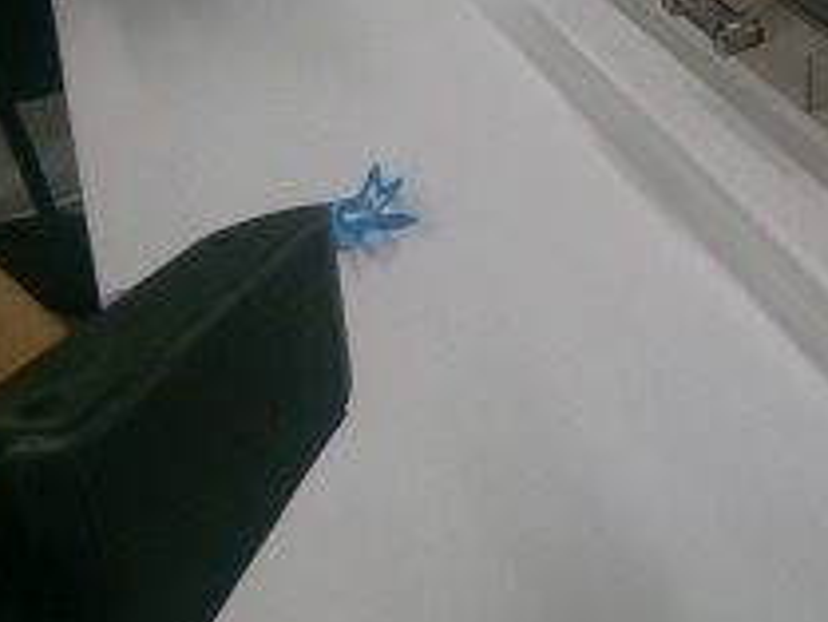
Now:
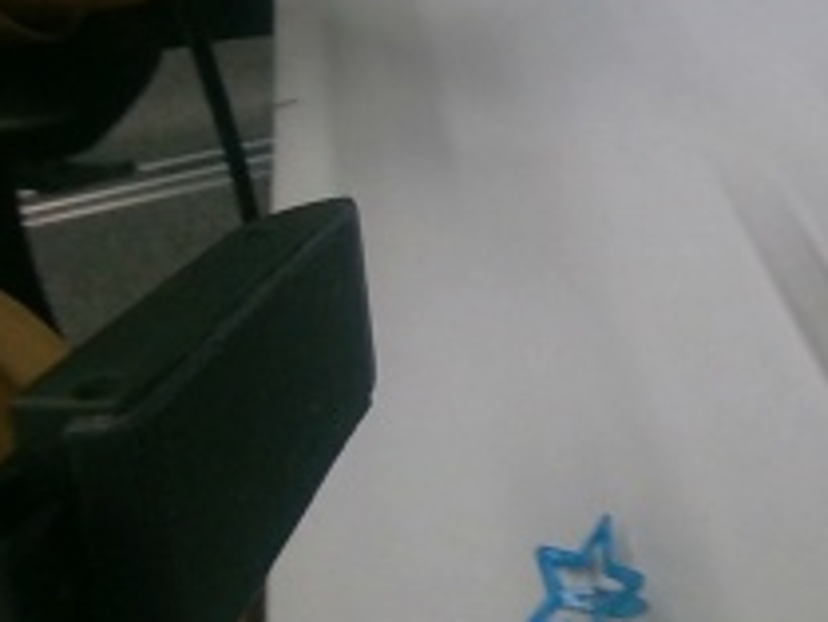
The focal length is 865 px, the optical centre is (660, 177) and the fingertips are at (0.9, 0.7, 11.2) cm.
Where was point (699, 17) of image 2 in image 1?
out of view
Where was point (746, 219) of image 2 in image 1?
[484, 6]
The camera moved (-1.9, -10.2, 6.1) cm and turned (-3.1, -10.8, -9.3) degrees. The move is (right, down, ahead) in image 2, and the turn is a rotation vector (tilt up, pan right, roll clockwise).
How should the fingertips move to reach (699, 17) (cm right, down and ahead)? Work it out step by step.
Same point in image 1: out of view, so can't triangulate
Depth ≈ 35.7 cm
Right of the camera = (x - centre x) × depth / focal length = (699 - 660) × 35.7 / 865 = 1.6 cm
Down from the camera = (y - centre y) × depth / focal length = (17 - 177) × 35.7 / 865 = -6.6 cm
From the fingertips = (right, down, depth) - fingertips = (1.6, -6.6, 35.7) - (0.9, 0.7, 11.2) = (0.7, -7.3, 24.5) cm
Between the fingers? no
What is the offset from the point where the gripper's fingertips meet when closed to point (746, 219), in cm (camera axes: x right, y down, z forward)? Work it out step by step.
Same point in image 1: (484, 6)
Lens distortion: small
Corrected for the turn = (484, 6) rotated by (3.1, 10.8, 9.3) degrees = (681, -53)
Disparity in y = -53 - 219 = -272 px
Pixels from centre = -53 - 177 = -230 px
Depth = (focal length × move down - pixels from centre × move ahead) / disparity = (865 × (-10.2) - (-230) × 6.1) / (-272) = (-8823 - (-1403)) / (-272) = -7420 / (-272) = 27.3 cm
Right of the camera = (x - centre x) × depth / focal length = (746 - 660) × 27.3 / 865 = 2.7 cm
Down from the camera = (y - centre y) × depth / focal length = (219 - 177) × 27.3 / 865 = 1.3 cm
From the fingertips = (right, down, depth) - fingertips = (2.7, 1.3, 27.3) - (0.9, 0.7, 11.2) = (1.8, 0.6, 16.1) cm
Between the fingers? no
